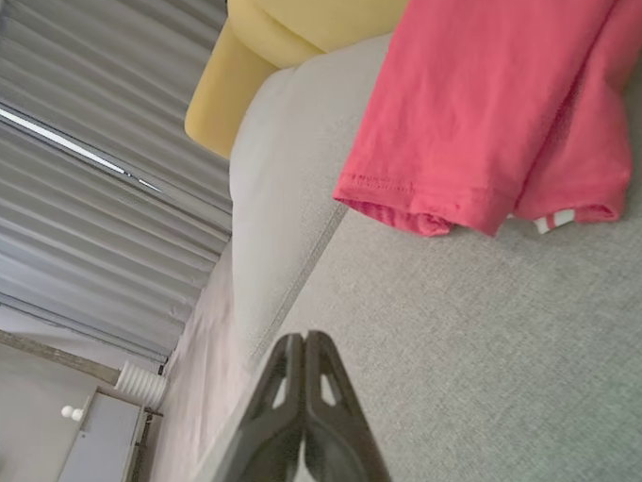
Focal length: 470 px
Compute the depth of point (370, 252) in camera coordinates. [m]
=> 0.326 metres
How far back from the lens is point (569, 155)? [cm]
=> 17.6 centimetres
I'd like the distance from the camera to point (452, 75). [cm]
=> 23.5 centimetres
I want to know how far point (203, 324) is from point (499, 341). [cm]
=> 316.6 centimetres
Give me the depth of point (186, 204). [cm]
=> 372.9 centimetres
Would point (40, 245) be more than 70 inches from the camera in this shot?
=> yes
